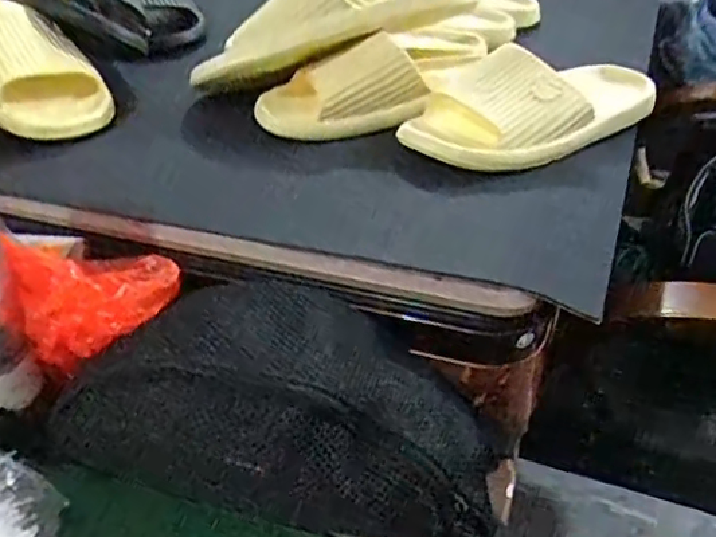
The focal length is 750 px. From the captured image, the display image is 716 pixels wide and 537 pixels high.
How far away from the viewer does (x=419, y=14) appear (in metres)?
0.652

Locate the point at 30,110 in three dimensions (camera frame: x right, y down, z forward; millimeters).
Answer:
(-268, -129, 641)

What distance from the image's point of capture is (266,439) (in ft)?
1.507

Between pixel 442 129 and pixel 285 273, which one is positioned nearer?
pixel 285 273

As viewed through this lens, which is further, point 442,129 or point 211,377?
point 442,129

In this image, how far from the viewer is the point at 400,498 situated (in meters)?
0.442

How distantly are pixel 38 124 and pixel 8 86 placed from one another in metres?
0.035

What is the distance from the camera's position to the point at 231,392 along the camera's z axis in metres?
0.481

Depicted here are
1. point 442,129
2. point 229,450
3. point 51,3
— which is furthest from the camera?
point 51,3

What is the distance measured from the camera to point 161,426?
1.572 ft

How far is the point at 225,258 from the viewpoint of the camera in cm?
52.6

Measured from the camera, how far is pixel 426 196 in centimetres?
63.7

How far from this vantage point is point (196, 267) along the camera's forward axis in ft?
1.748

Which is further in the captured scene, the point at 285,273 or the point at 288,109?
the point at 288,109

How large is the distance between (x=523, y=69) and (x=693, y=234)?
594 millimetres

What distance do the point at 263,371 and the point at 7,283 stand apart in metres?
0.162

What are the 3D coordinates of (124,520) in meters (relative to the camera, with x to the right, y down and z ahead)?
(-0.135, 0.146, 0.439)

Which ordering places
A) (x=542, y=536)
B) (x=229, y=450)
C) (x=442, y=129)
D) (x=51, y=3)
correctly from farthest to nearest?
(x=542, y=536), (x=51, y=3), (x=442, y=129), (x=229, y=450)

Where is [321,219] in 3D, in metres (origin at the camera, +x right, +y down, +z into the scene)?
(-0.032, -0.044, 0.691)

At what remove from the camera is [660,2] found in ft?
5.071

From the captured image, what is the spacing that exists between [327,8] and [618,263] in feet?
2.390

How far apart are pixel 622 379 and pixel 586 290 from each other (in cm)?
17.1

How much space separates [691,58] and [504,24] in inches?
31.76
